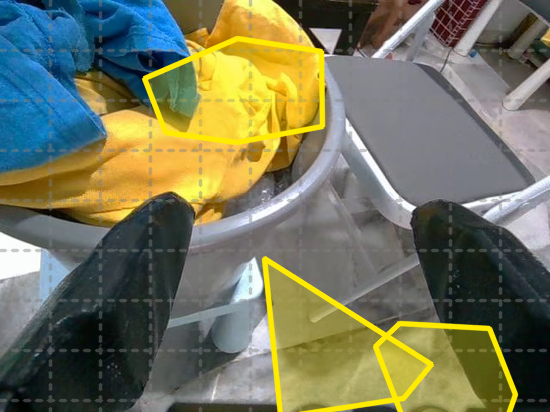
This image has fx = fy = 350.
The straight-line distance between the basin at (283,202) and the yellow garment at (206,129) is 9 centimeters.
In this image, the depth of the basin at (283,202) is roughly 24 centimeters.
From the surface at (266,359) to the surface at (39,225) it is 71 centimeters.
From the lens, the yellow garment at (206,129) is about 27 centimeters away.
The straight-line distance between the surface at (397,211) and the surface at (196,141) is 37 centimeters.
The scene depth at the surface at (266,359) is 79 centimeters.
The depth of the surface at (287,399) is 75 centimeters.
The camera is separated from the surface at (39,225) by 18 centimeters.
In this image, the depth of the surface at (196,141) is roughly 26 centimeters.
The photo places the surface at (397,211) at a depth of 52 centimeters.
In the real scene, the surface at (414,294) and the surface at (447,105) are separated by 51 centimeters, point to point.
